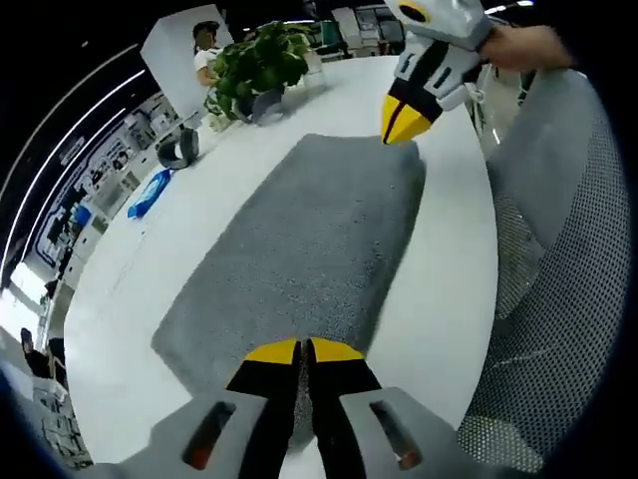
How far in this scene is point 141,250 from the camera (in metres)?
0.331

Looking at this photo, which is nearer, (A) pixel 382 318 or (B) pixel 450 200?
(A) pixel 382 318

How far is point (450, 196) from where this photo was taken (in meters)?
0.186

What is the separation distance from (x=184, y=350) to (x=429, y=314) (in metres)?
0.223

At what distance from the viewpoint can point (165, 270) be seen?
259 mm

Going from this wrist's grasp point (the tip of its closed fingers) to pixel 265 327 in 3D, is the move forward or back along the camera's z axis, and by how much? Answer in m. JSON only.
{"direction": "forward", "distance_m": 0.034}

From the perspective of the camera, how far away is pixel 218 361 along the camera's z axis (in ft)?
0.485

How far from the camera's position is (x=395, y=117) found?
16.3cm

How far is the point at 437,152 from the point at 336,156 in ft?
0.466

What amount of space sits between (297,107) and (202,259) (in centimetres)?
49.4

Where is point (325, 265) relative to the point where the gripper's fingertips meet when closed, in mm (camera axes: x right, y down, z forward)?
(14, -31, 53)

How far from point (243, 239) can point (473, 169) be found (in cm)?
29.4

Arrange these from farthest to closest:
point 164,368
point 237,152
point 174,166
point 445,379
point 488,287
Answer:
point 174,166 > point 237,152 > point 164,368 > point 488,287 > point 445,379

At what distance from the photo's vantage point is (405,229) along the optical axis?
0.180 m

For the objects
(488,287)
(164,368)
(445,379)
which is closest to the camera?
(445,379)

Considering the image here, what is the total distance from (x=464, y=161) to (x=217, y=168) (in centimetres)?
45.3

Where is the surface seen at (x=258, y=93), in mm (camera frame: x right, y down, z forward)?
(-153, -425, 477)

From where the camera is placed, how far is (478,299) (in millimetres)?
122

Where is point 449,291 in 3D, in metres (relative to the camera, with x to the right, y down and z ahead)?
(0.106, 0.038, 0.136)

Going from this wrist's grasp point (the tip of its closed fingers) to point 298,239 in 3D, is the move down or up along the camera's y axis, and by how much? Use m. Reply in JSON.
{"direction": "up", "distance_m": 0.053}

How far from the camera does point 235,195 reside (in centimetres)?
30.7

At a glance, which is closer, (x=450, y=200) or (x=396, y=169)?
(x=450, y=200)

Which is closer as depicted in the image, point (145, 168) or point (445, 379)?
point (445, 379)

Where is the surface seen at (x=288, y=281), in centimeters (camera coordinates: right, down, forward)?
(-2.0, 3.3, 17.7)

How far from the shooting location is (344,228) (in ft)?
0.637

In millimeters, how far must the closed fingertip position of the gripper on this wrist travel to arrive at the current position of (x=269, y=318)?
51

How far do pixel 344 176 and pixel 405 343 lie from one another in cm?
18.5
